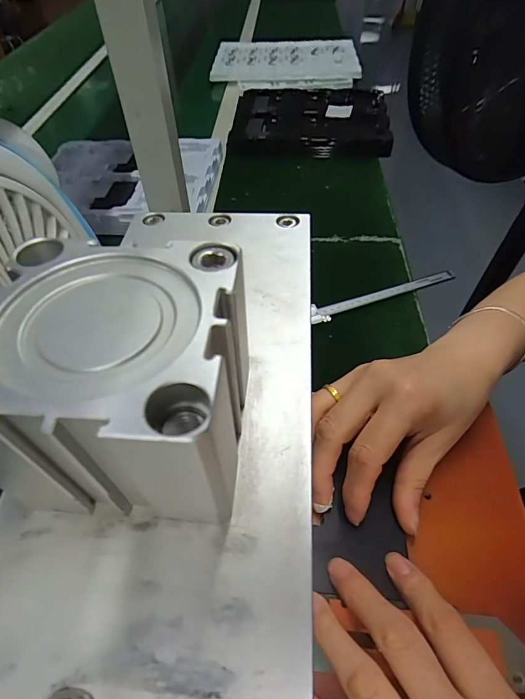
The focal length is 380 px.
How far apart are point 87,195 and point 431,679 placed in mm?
754

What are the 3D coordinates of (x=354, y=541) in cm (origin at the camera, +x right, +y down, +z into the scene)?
(5.3, 11.2, 20.0)

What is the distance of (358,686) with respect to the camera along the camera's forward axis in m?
0.13

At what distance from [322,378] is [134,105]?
33.4cm

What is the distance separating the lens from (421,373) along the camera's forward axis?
212 mm

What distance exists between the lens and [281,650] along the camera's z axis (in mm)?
67

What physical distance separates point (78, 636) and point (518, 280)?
16.30 inches

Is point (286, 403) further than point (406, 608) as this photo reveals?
No

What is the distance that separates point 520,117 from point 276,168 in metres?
0.38

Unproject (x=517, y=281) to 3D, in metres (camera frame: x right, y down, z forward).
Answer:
(0.231, -0.055, 0.361)

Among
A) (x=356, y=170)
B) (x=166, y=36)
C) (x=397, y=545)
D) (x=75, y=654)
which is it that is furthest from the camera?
(x=166, y=36)

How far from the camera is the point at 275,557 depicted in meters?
0.08

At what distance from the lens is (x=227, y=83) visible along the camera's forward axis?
1.06 metres

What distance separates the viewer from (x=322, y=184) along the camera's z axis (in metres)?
0.72

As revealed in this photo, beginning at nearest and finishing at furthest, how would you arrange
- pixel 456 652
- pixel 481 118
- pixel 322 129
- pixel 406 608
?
pixel 456 652
pixel 406 608
pixel 481 118
pixel 322 129

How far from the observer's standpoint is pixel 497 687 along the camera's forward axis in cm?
12.9

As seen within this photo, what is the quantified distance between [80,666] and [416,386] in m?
0.18

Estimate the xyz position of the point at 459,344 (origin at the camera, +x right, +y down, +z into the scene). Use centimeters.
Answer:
(12.9, 0.1, 25.4)

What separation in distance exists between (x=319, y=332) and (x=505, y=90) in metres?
0.37

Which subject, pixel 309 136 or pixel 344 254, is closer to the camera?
pixel 344 254

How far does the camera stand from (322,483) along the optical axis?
0.21m

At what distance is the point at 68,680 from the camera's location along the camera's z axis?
6.3 centimetres
